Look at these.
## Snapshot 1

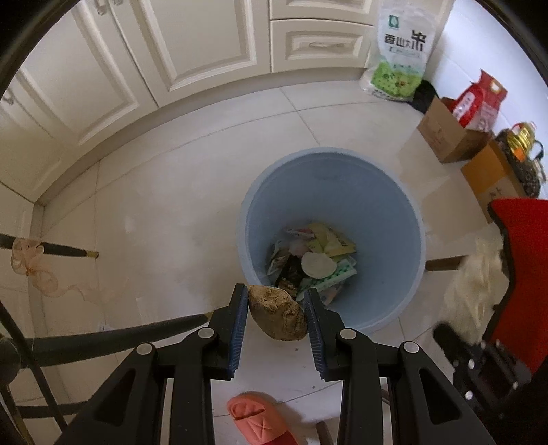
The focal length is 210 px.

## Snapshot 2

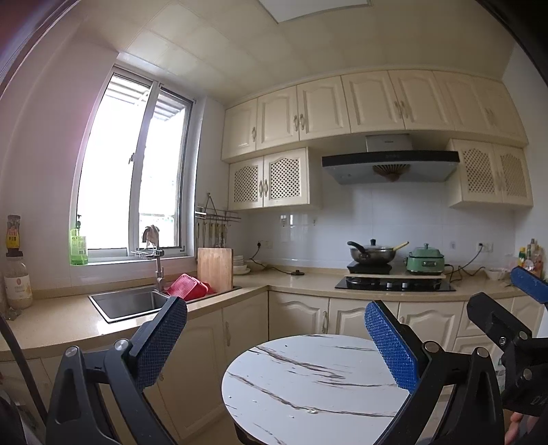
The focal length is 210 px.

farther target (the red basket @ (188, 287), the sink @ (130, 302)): the red basket
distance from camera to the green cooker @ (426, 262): 944 millimeters
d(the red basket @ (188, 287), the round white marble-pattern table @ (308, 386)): 806 millimeters
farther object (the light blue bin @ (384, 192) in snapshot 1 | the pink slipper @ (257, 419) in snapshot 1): the pink slipper
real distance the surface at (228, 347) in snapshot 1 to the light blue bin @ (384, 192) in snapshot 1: 269 millimeters
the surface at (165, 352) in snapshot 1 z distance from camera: 69 millimeters
